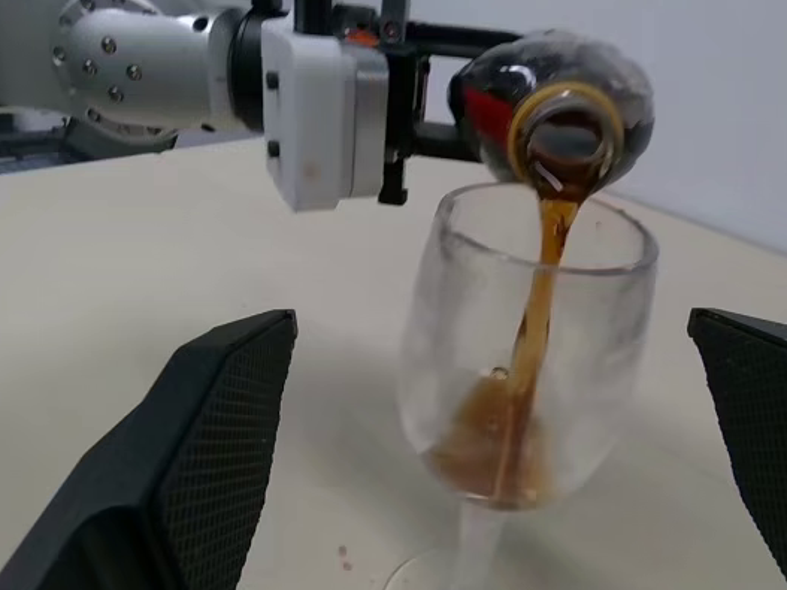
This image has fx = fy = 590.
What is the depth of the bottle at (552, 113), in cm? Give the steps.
Actual span ≈ 4.7 cm
Edges: (487, 163), (626, 58)
Span in pixels = √((626 − 487)² + (163 − 58)²) = 174 px
Distance from the camera = focal length × actual span / span in pixels = 590 × 4.7 / 174 = 15.9 cm
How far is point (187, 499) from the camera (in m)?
0.062
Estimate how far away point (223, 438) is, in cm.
7.0
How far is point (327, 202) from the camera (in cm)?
19.1
